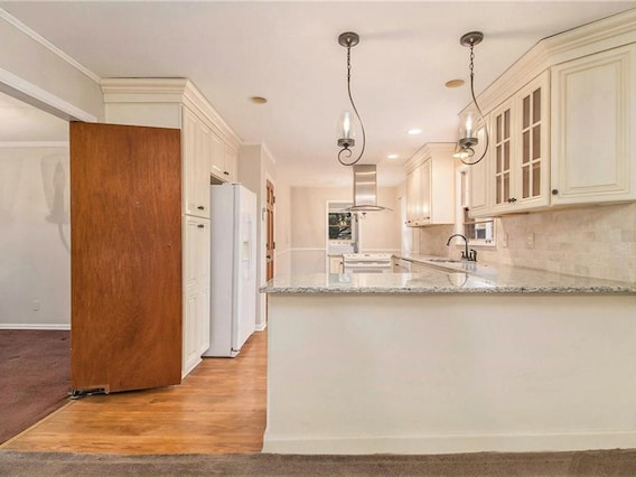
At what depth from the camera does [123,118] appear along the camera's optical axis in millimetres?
2719

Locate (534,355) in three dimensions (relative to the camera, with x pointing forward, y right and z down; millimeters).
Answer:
(1822, 1202, 649)

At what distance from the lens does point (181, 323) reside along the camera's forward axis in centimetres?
270

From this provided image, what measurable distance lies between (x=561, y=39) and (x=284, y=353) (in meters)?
2.47

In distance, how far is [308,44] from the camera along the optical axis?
6.85 feet

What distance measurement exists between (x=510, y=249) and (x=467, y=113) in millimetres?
1669

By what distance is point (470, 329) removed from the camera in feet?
6.00

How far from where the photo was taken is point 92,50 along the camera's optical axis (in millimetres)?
2238

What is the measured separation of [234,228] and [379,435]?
2.28 m

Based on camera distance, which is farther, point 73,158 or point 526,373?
point 73,158

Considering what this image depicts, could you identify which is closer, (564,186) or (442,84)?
(564,186)

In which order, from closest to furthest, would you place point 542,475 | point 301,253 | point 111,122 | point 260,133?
point 542,475 → point 111,122 → point 260,133 → point 301,253

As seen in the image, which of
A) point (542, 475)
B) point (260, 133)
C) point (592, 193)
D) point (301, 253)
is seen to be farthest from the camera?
point (301, 253)

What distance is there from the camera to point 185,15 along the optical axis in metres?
1.85

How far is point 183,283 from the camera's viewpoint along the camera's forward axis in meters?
2.77

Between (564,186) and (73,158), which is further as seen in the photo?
(73,158)

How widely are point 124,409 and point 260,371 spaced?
1058mm

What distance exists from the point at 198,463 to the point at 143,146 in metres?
2.16

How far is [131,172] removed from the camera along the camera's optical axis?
8.29 feet

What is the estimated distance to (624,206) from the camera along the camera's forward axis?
1917 millimetres

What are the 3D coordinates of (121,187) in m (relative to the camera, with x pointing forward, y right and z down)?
(2.51, -1.47, -0.38)

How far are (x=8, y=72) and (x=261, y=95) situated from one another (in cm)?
162

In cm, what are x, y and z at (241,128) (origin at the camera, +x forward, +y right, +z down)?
(372, -86, -123)
